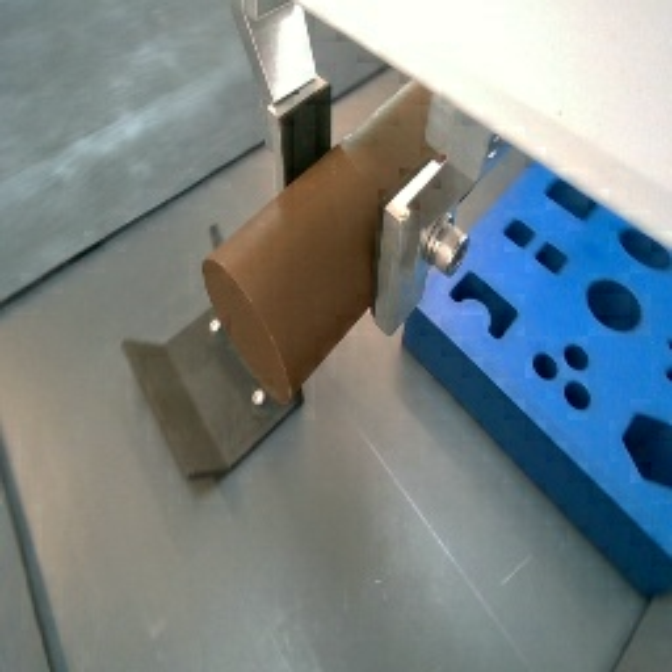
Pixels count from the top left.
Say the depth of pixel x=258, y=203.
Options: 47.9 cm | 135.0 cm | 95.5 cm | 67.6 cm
47.9 cm
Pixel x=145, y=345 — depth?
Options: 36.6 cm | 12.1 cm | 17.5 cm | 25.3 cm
36.6 cm
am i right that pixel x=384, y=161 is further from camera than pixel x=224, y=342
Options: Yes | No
No
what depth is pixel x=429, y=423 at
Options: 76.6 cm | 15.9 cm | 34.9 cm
34.9 cm
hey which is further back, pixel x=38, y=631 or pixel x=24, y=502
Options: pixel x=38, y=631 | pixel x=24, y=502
pixel x=24, y=502
